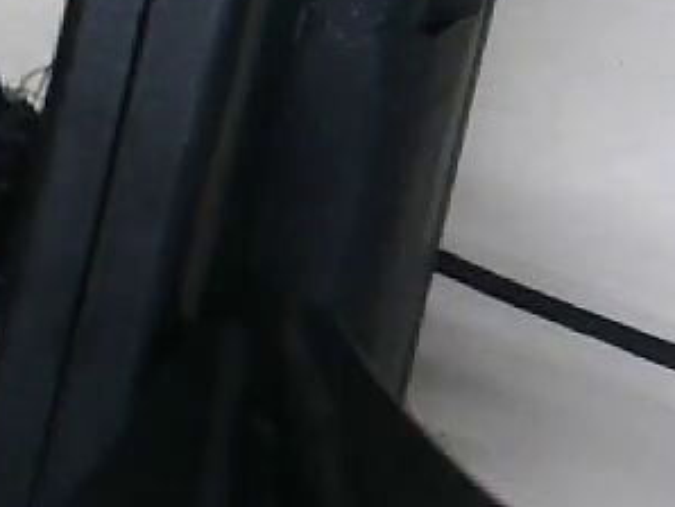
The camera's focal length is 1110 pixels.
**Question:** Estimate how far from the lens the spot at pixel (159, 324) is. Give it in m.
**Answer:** About 0.108 m.

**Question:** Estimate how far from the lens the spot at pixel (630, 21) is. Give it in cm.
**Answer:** About 32.0 cm.

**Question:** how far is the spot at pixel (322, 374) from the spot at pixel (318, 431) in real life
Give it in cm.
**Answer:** About 1.0 cm.

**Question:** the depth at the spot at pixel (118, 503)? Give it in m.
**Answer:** About 0.080 m.

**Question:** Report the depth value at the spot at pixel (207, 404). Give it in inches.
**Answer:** About 3.7 in.

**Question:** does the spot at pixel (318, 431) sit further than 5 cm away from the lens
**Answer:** Yes.

